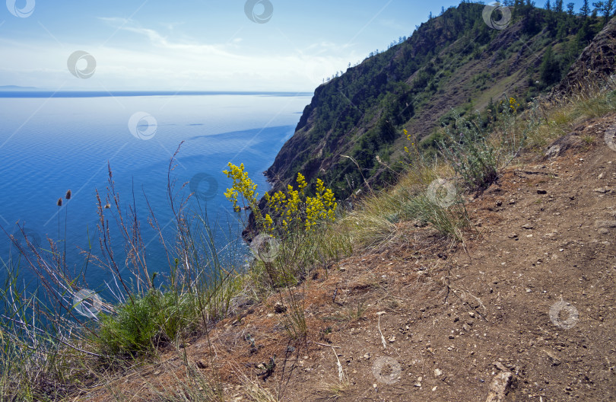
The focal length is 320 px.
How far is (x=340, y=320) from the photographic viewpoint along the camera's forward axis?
7.47 ft

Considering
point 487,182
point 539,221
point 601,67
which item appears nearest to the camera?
point 539,221

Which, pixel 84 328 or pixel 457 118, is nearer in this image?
pixel 84 328

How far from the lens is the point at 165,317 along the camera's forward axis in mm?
2607

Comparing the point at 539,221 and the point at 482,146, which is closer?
the point at 539,221

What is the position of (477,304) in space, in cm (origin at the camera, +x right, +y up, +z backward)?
(110, -67, -207)

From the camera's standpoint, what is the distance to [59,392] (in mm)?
2248

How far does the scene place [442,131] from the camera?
5203 mm

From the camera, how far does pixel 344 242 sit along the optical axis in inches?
147

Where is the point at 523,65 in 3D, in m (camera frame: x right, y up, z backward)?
(29.81, 18.77, -44.16)

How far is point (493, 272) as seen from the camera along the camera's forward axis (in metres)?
2.33

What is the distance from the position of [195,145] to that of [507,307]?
272ft

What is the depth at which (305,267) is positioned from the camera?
3396 millimetres

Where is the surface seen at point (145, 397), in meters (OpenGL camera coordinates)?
(-0.95, -1.14, -1.86)

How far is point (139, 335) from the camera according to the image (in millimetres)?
2580

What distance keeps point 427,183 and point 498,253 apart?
7.29 feet

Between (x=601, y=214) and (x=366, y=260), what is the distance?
193cm

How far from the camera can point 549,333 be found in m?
1.73

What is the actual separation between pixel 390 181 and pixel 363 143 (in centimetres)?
4393

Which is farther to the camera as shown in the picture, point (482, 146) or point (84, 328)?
point (482, 146)

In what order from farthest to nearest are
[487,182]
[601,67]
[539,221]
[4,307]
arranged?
[601,67] → [487,182] → [539,221] → [4,307]

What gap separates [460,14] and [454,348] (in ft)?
315

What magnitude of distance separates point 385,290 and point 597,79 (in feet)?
26.2
